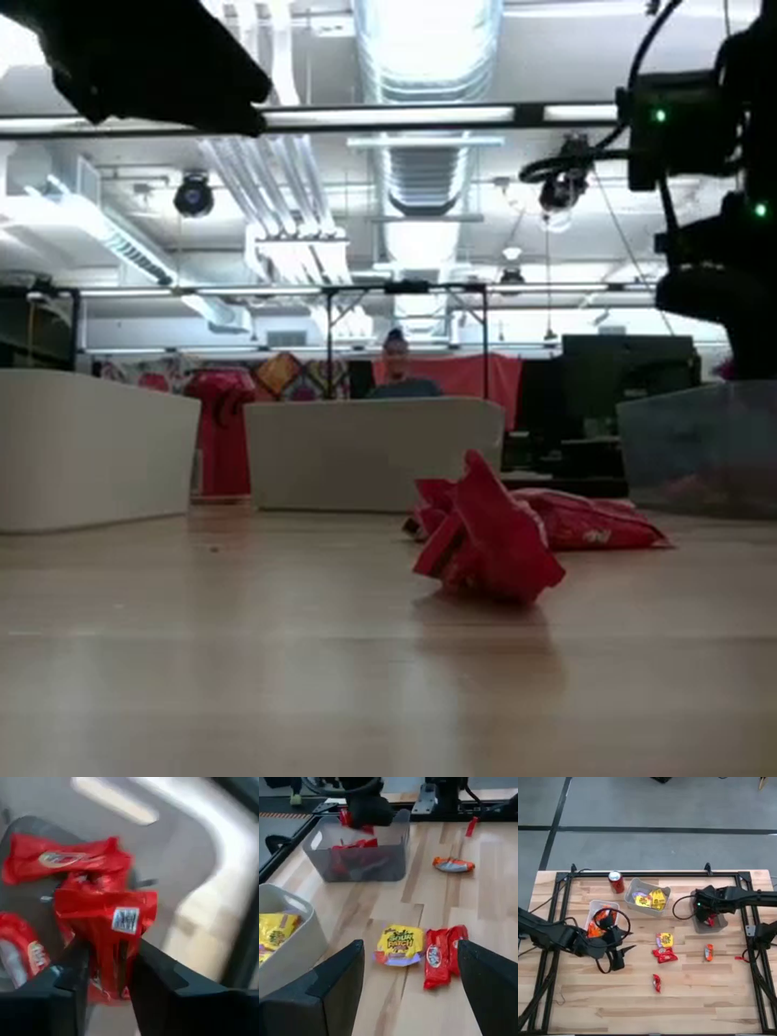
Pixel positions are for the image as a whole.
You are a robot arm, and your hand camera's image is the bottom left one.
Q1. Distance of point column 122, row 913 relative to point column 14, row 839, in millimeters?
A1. 115 mm

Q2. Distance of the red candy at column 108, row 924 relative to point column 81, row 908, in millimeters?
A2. 15 mm

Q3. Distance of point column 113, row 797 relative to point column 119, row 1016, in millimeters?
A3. 191 mm

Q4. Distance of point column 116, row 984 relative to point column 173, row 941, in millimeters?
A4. 149 mm

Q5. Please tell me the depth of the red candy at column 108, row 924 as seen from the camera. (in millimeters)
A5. 84 mm

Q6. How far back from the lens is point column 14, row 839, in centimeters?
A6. 15.3 cm

